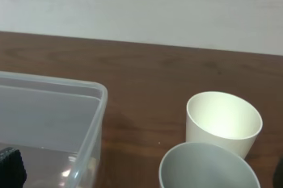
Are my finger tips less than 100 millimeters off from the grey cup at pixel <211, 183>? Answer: no
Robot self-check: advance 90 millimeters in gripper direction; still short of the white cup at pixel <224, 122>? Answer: yes
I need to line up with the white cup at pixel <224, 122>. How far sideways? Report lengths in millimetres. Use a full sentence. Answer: For the fingers to line up with the white cup at pixel <224, 122>, the hand should shift 91 millimeters right.
